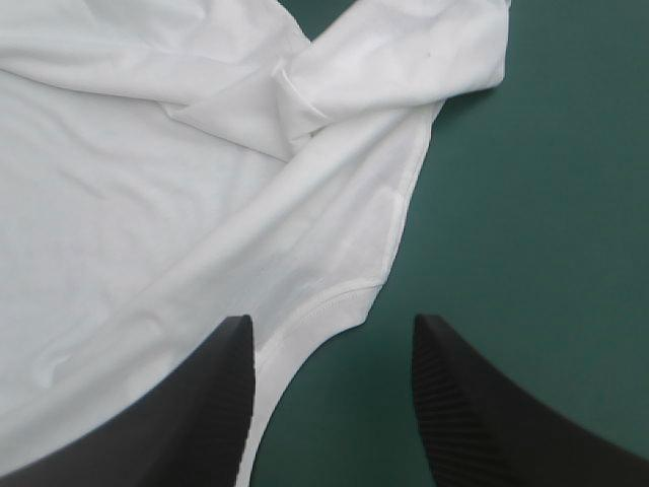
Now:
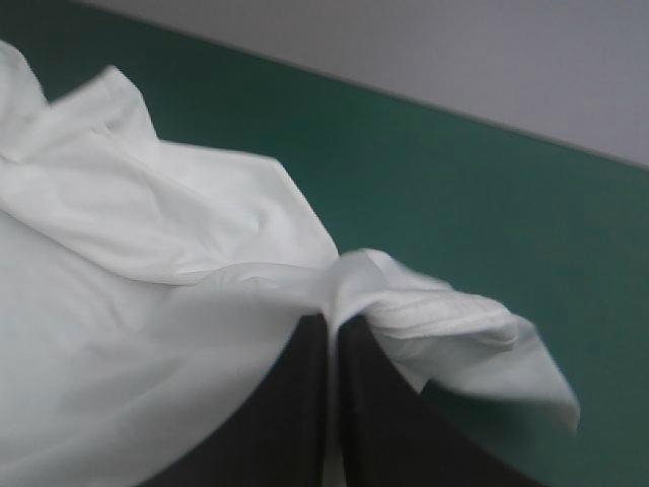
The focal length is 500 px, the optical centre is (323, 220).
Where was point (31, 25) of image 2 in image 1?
out of view
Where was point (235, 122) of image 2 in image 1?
out of view
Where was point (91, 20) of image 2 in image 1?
out of view
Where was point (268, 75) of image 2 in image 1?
out of view
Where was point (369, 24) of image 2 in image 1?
out of view
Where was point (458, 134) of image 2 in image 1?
out of view
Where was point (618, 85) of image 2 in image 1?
out of view
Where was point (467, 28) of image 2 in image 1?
out of view
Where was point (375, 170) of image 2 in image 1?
out of view
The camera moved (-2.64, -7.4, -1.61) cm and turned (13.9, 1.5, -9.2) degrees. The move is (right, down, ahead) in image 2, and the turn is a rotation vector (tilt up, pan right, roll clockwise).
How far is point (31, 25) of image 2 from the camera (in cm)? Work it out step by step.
Match in image 1: out of view, so can't triangulate
Depth by eye ≈ 55.5 cm
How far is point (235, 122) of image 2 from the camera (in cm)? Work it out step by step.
Match in image 1: out of view, so can't triangulate
Depth by eye ≈ 48.8 cm
